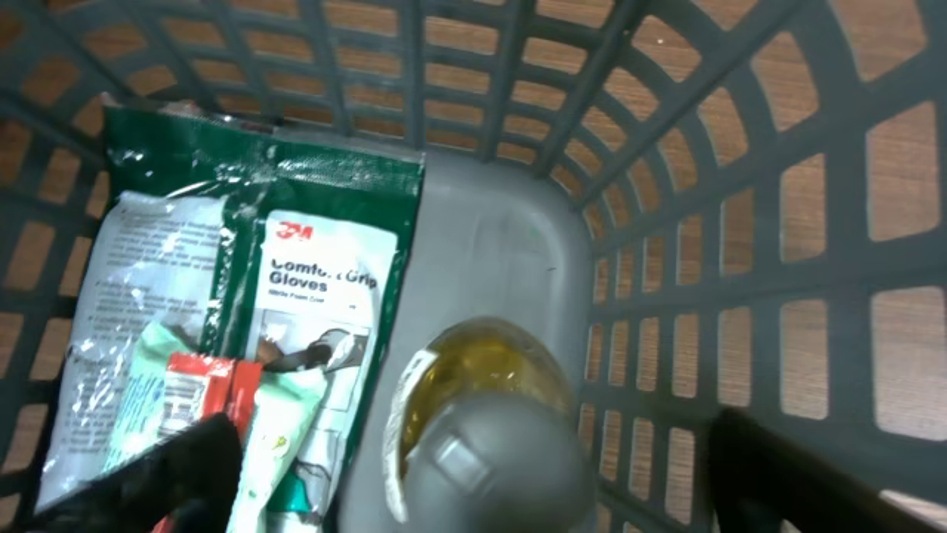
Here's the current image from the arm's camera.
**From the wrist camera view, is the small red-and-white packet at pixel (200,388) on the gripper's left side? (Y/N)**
Y.

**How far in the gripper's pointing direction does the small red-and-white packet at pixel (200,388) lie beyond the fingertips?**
Approx. 3 inches.

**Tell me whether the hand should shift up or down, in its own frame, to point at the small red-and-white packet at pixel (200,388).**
Down.

